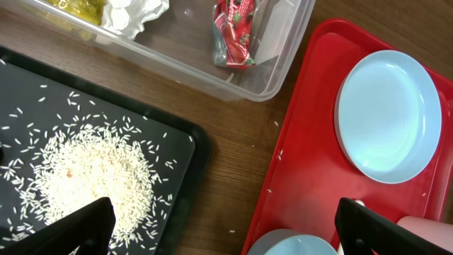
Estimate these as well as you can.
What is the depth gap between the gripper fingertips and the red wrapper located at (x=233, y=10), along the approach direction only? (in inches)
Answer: roughly 8.2in
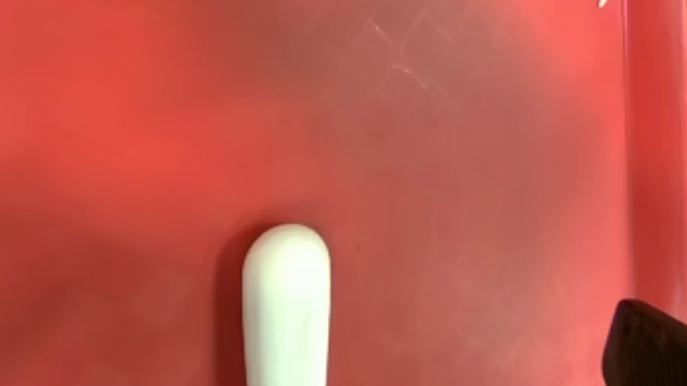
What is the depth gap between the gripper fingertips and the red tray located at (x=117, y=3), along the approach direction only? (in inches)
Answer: roughly 2.3in
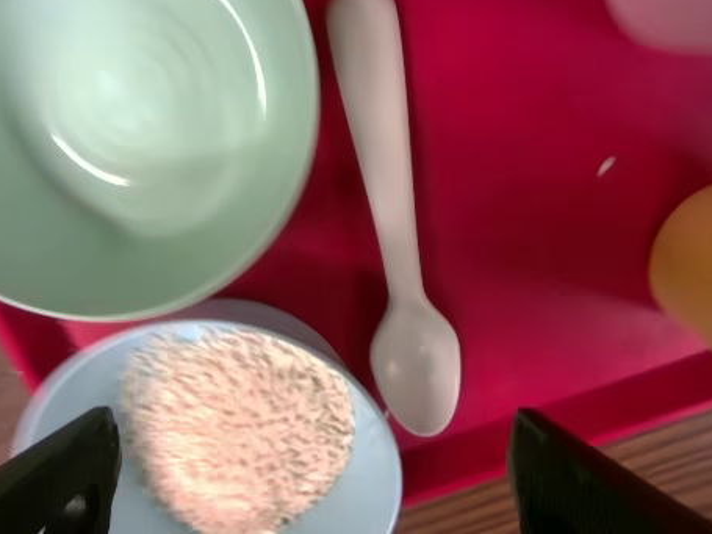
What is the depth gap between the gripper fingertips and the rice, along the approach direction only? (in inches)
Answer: roughly 2.8in
